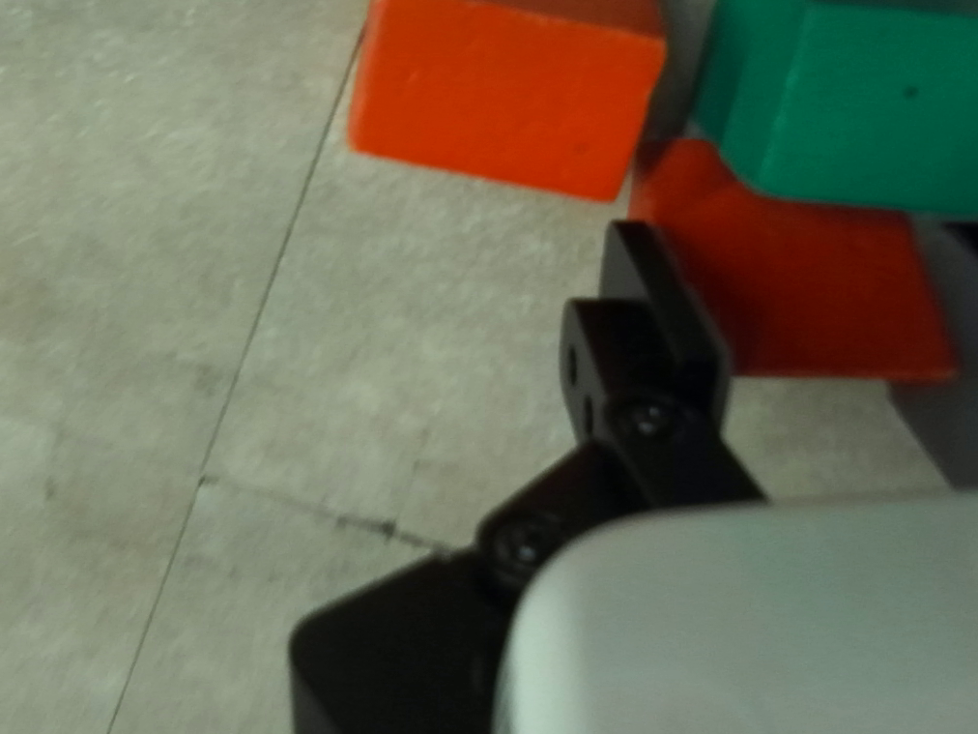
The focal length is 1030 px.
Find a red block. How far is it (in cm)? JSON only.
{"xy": [829, 307], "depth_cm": 15.0}
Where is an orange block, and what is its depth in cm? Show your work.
Location: (501, 96)
Edges: (368, 17), (658, 79)
Size in pixels = √((658 − 368)² + (79 − 17)²) = 297 px
Actual size ≈ 3.9 cm
Distance = focal length × actual size / size in pixels = 1030 × 3.9 / 297 = 13.5 cm
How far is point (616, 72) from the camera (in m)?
0.137
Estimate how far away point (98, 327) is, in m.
0.194
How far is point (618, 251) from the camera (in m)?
0.150
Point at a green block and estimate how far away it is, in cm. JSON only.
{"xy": [916, 114], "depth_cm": 13.3}
